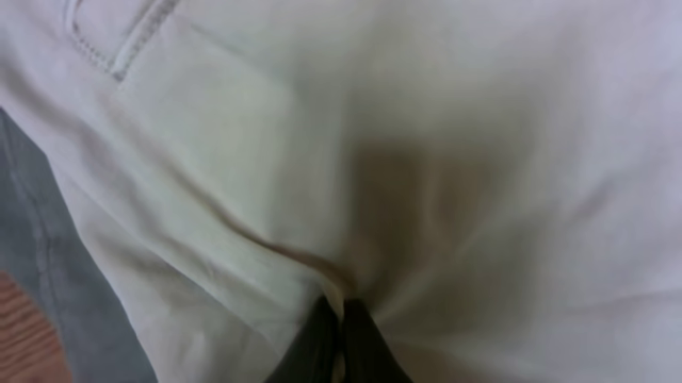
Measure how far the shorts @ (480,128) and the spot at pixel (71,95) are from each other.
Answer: Close to 14.2 centimeters.
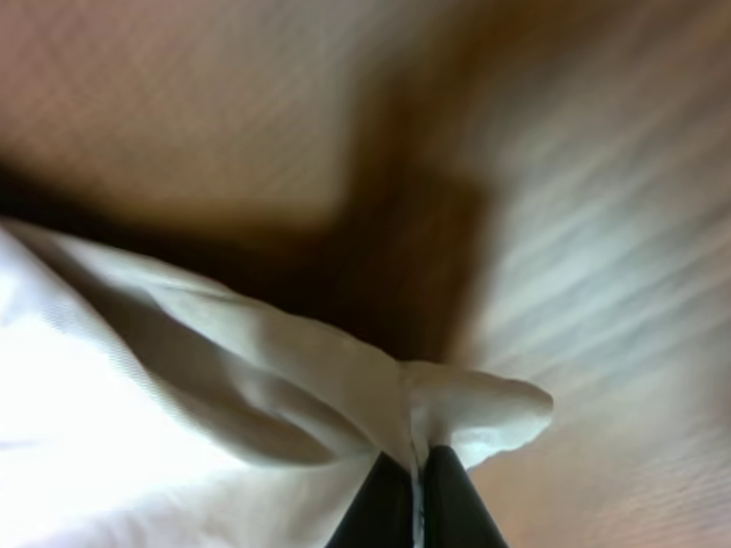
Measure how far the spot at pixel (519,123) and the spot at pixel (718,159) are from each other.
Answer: Close to 4.0 centimeters.
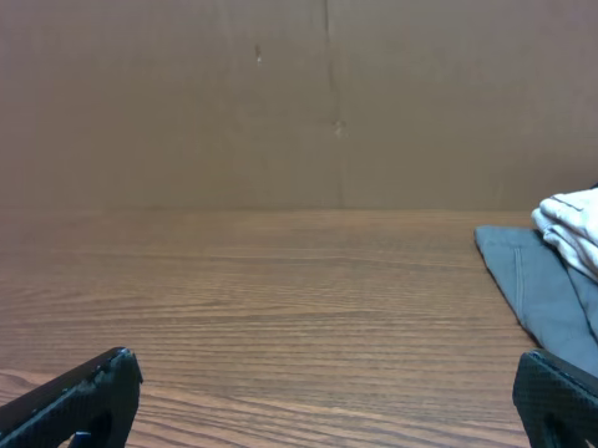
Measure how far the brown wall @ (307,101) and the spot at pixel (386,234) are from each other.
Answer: Close to 22.2 centimeters.
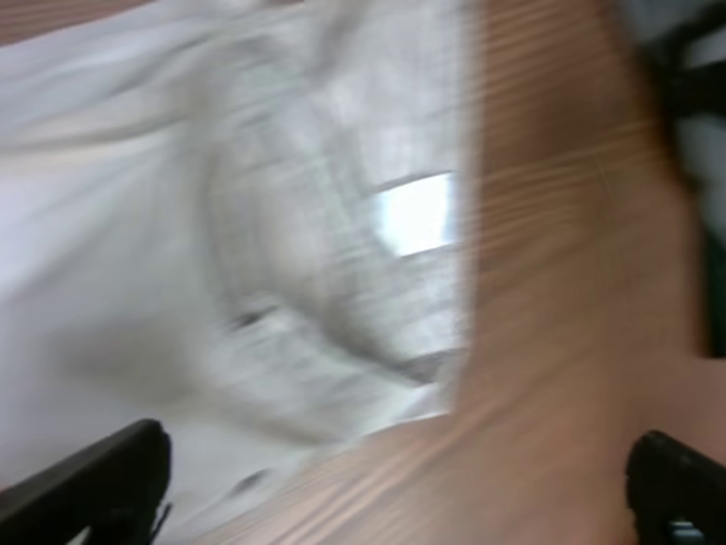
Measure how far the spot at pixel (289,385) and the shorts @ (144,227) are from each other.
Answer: Close to 12.9 centimeters.
